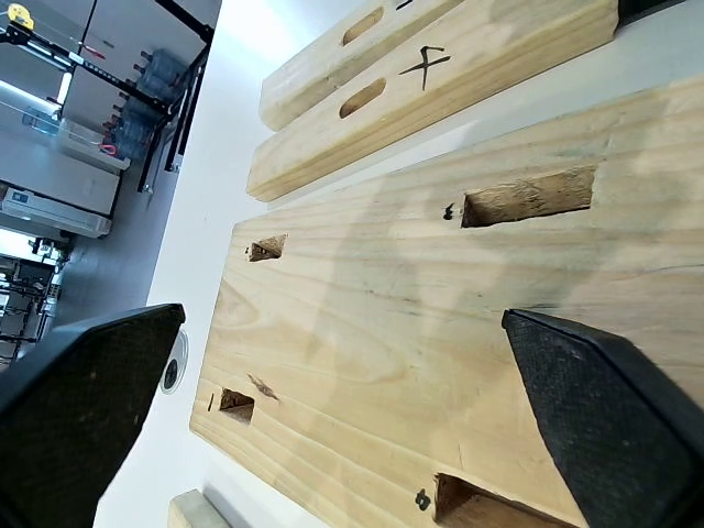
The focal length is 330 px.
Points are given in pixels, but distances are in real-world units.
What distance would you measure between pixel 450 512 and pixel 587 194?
10.5 centimetres

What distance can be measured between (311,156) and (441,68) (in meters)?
0.083

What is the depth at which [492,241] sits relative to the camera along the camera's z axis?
108 millimetres

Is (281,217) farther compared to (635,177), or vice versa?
(281,217)

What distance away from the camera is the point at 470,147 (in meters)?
0.121

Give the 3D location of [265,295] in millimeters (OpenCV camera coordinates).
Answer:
(-48, 4, 185)

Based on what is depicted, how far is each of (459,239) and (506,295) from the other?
0.084 feet

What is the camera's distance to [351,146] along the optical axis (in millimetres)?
183

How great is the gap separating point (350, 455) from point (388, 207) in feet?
0.323

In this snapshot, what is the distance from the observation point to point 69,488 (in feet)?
0.207

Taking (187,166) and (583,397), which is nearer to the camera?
(583,397)

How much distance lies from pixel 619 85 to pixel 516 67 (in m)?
0.036

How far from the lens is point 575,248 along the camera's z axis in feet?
0.301

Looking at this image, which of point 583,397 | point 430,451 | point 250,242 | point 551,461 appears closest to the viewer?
point 583,397

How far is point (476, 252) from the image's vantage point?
11.0cm

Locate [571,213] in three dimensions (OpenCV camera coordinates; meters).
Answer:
(0.062, -0.021, 0.094)

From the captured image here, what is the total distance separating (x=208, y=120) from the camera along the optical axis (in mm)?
406

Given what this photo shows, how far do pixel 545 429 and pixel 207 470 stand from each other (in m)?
0.229

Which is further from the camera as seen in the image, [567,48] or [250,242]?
[250,242]

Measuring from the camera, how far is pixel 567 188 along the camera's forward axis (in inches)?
4.02

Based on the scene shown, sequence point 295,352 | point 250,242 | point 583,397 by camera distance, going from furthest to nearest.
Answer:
1. point 250,242
2. point 295,352
3. point 583,397

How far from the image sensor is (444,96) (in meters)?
0.145

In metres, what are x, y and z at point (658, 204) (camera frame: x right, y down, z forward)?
(0.075, -0.021, 0.081)
